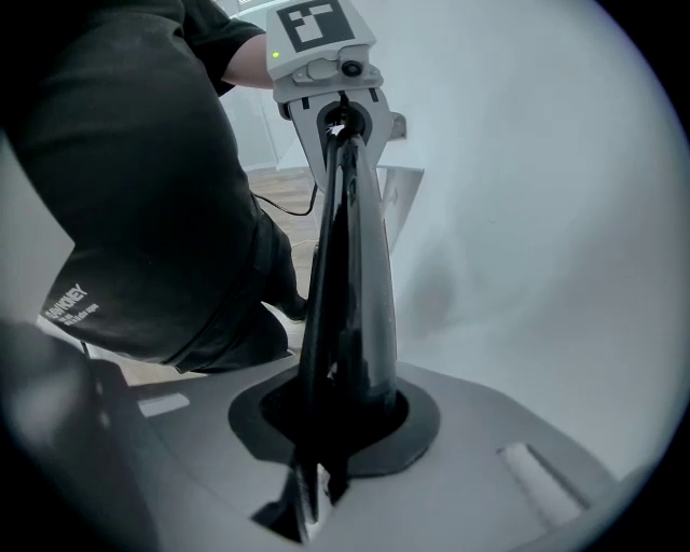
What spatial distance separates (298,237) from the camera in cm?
140.6

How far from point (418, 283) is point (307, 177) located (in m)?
1.862

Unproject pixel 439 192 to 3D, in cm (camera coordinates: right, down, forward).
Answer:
(33.2, -27.8, 47.9)

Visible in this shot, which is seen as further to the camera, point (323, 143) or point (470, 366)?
point (470, 366)

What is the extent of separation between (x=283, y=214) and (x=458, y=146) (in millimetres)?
1582

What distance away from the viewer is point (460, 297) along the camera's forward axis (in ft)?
1.252

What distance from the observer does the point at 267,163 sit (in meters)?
2.096

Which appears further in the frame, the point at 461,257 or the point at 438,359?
the point at 438,359

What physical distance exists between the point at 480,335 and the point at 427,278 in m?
0.326

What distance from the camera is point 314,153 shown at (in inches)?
5.16

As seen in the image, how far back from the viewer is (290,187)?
1784 mm

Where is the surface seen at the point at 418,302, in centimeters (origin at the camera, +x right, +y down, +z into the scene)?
(33.2, 12.7, 66.5)

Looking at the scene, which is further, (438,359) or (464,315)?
(438,359)

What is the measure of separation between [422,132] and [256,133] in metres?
2.415

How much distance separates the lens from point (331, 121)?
0.134 metres

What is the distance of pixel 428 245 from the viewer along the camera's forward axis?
1.917 ft

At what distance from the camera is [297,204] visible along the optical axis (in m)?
1.622
